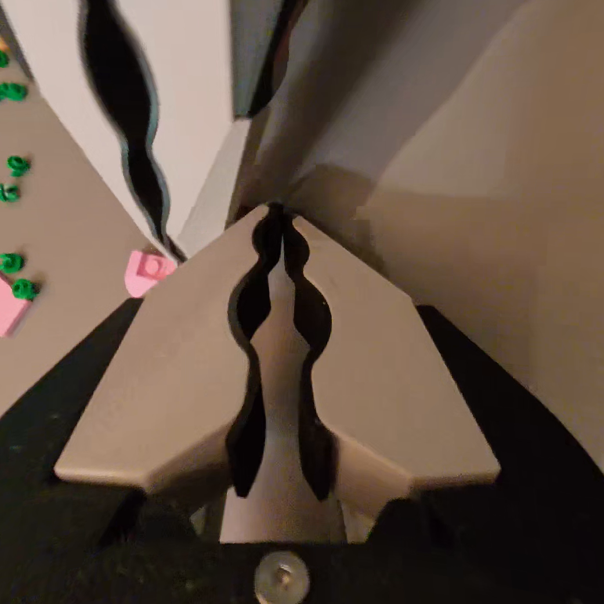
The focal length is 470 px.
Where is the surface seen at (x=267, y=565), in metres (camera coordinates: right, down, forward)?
(-0.004, 0.029, 0.055)

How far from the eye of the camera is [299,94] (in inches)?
6.28

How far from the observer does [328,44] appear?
0.160m

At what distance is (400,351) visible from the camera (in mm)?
86

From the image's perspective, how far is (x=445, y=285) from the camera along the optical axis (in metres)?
0.141

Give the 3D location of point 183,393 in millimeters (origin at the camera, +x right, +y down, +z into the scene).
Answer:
(-20, 14, 78)

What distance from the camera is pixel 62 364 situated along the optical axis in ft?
0.269

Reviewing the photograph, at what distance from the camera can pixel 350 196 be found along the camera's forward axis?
5.94 inches

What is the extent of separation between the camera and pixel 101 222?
6.71 inches

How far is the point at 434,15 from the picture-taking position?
0.499 ft

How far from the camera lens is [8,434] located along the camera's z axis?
70 millimetres
